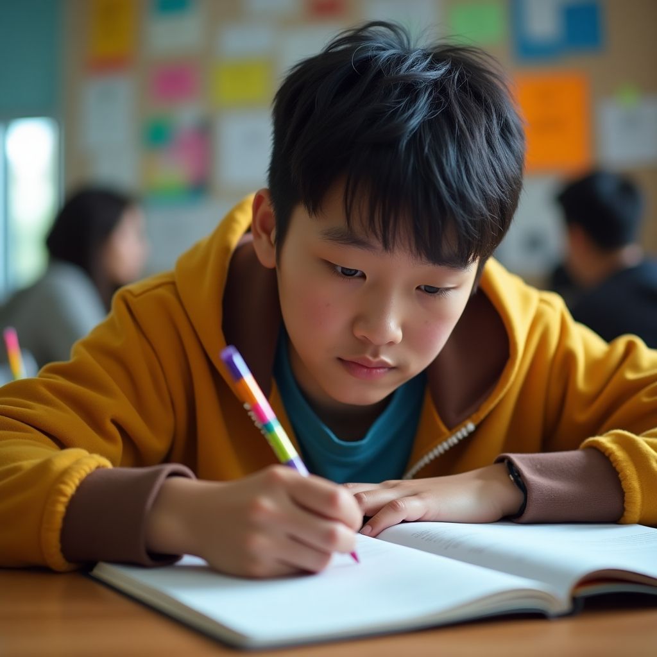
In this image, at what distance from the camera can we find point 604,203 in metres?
2.64

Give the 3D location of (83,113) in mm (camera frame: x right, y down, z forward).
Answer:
(-1021, -893, 3662)

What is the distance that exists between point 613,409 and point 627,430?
0.04 m

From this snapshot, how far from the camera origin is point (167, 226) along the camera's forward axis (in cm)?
351

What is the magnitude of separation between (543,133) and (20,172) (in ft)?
7.47

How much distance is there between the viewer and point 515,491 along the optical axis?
2.69 ft

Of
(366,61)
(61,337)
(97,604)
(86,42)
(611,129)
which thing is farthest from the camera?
(86,42)

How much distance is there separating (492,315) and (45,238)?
2.20 metres

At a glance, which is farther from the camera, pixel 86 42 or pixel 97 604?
pixel 86 42

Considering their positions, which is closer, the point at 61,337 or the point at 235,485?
the point at 235,485

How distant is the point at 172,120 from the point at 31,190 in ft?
2.66

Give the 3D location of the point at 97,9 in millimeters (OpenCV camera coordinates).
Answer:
(-943, -1305, 3598)

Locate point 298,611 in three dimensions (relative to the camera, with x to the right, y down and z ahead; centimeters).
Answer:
(-2, 16, 51)

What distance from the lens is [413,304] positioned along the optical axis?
2.73 ft

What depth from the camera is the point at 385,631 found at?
502 millimetres

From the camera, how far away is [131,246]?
2998mm

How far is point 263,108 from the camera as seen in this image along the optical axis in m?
3.39

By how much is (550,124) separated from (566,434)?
2187mm

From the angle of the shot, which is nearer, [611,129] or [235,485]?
[235,485]

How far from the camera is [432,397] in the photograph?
1019mm

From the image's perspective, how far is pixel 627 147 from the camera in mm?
2973

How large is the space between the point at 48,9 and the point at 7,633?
3.61 metres

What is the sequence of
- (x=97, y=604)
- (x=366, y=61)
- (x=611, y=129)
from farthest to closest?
(x=611, y=129)
(x=366, y=61)
(x=97, y=604)
